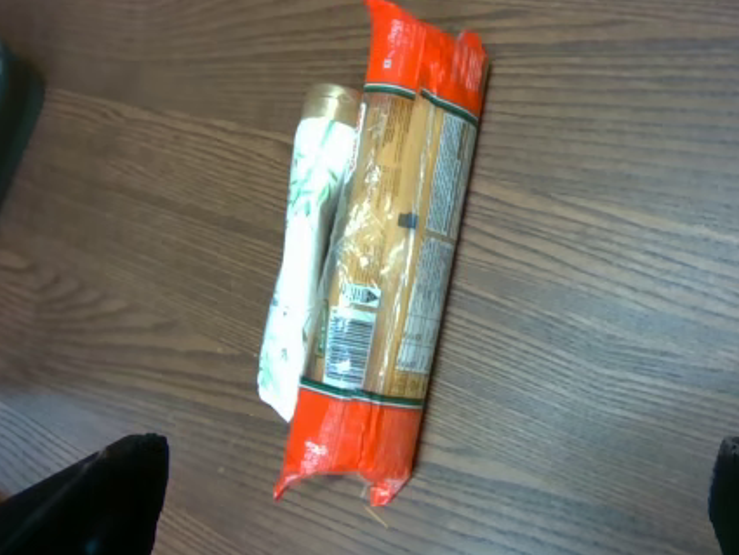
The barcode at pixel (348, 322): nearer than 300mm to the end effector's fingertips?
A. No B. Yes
B. Yes
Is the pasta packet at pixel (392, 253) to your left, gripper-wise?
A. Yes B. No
A. Yes
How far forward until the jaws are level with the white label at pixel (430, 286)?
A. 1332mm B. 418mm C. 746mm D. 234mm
D. 234mm
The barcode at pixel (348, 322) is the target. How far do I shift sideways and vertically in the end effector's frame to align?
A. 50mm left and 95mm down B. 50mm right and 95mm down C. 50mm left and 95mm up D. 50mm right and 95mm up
A. 50mm left and 95mm down
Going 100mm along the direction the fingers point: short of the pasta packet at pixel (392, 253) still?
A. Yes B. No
A. Yes
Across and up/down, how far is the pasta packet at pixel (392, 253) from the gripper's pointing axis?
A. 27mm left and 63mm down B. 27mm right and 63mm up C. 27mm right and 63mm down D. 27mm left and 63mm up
A. 27mm left and 63mm down
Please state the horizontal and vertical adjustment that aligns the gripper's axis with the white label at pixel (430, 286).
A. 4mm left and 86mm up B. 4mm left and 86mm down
B. 4mm left and 86mm down
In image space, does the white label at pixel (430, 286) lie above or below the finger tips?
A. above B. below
A. above
